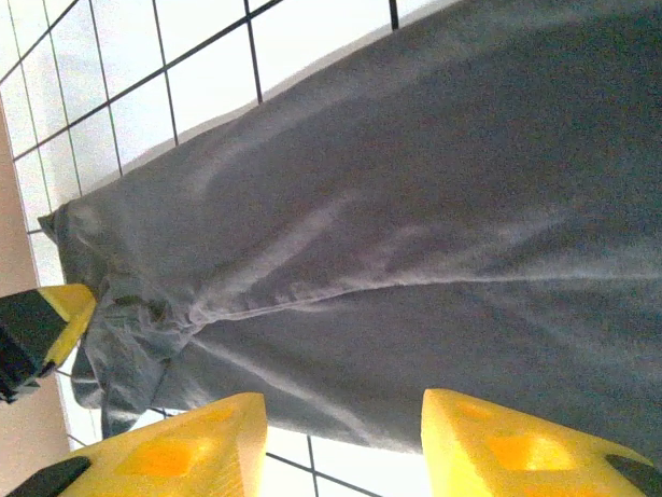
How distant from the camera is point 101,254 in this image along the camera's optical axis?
1.281ft

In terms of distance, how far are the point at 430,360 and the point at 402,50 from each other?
0.153 meters

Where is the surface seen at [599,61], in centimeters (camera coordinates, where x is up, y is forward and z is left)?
(6.8, 15.4, -9.8)

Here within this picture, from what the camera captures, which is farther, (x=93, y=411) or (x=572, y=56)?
(x=93, y=411)

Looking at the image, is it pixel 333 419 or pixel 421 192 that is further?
pixel 333 419

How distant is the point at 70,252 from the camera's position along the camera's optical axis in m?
0.430

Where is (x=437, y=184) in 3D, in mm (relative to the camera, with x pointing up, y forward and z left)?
(30, 200, -50)

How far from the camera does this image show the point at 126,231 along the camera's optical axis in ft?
1.190

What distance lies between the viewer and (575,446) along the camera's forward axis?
0.209ft

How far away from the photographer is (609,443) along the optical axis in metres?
0.065

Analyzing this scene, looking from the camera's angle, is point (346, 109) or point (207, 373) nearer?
point (346, 109)

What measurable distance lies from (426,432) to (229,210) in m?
0.230

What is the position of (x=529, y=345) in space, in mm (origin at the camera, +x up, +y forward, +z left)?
(-43, 185, -87)

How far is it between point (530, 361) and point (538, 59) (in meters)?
0.126

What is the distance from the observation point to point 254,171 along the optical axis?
0.276 metres

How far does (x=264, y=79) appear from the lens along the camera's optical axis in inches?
10.32

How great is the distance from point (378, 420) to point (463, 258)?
0.112 m

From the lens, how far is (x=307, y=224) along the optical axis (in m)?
0.250

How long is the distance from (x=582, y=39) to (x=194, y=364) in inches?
13.52

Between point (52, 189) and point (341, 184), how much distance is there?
0.440m

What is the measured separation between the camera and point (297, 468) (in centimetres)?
29.9

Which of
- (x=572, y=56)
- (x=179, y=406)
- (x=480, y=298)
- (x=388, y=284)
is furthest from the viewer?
(x=179, y=406)

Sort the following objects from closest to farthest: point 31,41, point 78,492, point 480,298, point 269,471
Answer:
point 78,492 < point 480,298 < point 269,471 < point 31,41
